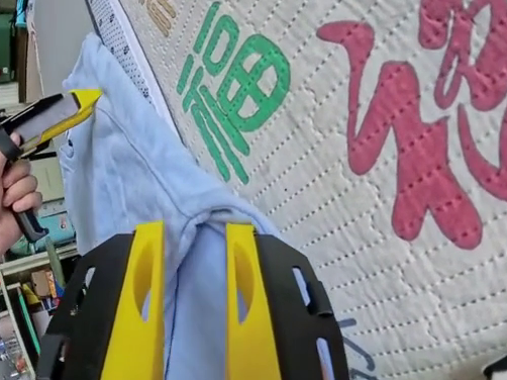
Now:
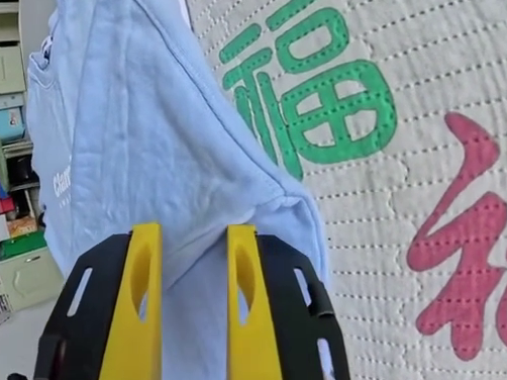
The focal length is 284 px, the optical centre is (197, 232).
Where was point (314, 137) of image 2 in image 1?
[245, 112]
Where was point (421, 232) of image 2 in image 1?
[350, 136]
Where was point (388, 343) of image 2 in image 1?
[380, 271]
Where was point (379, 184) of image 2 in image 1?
[300, 118]
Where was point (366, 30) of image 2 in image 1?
[245, 16]
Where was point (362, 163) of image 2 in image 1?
[281, 110]
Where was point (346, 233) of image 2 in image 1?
[297, 177]
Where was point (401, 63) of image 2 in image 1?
[273, 20]
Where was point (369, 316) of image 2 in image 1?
[349, 250]
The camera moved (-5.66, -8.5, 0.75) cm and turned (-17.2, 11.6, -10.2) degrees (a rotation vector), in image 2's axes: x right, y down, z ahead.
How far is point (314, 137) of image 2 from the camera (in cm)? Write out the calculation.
Same point in image 1: (245, 112)
Lens distortion: too large to triangulate
Estimated depth ~ 17.0 cm
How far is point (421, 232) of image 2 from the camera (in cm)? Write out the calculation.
Same point in image 1: (350, 136)
Lens distortion: too large to triangulate
Estimated depth ~ 13.3 cm
